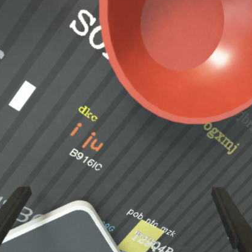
### Does the surface at (68, 40) lie farther from the camera than the surface at (208, 209)? Answer yes or no.
No

### How far would I have to move to get from the bowl @ (200, 42) to the surface at (208, 230) in a straight line? Tell me briefly.
14.8 cm

### Checking: how far is the bowl @ (200, 42) from my camera right now? Tell me briefly.
Roughly 11.9 cm from the viewpoint.

